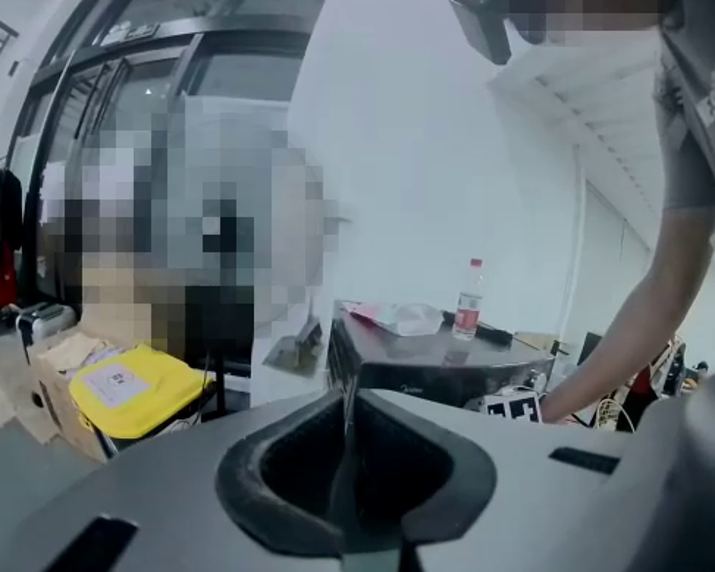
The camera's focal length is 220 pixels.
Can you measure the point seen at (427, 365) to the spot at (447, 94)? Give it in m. My estimate is 1.504 meters.
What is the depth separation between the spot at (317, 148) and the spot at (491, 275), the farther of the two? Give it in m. Roughly 0.304 meters farther from the camera.
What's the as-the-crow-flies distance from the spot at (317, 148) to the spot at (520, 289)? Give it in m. 1.544 meters or so.
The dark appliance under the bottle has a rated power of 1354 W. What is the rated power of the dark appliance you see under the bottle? Its rated power is 1354 W.
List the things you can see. Bottle, dark appliance, plastic packaging, yellow lid, person's arm, black-and-white marker, wall, gripper.
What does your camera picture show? It shows a cluttered indoor space with a bottle on a dark appliance, a yellow lid on the left and a person's arm reaching in from the right.
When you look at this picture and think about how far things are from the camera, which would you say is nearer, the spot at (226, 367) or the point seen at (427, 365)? That would be the point seen at (427, 365).
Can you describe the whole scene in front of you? I'm looking into a room with pale walls, where a clear bottle with a red cap and some crumpled plastic packaging sit on a dark, box-shaped appliance. A person's arm reaches in from the right, and on the left there is a bright yellow lid with a label on it near dark-framed glass panels. Parts of the view are pixelated, and my dark gripper is at the bottom.
